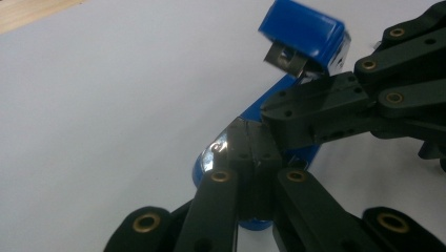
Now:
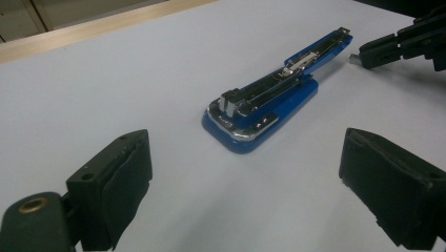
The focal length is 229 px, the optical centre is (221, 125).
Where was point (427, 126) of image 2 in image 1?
out of view
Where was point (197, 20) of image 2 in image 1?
out of view
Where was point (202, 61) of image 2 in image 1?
[180, 63]
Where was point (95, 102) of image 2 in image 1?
[17, 160]
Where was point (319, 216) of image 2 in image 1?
out of view
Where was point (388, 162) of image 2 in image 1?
on the gripper
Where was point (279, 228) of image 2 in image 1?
out of view
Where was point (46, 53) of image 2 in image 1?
out of view
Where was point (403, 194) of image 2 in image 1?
on the gripper
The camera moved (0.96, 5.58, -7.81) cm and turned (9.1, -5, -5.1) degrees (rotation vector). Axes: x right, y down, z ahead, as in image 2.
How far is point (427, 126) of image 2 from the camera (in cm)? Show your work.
In image 1: out of view, so can't triangulate
Estimated depth: about 22.8 cm
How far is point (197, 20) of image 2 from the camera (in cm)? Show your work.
In image 1: out of view, so can't triangulate
Estimated depth: about 36.5 cm
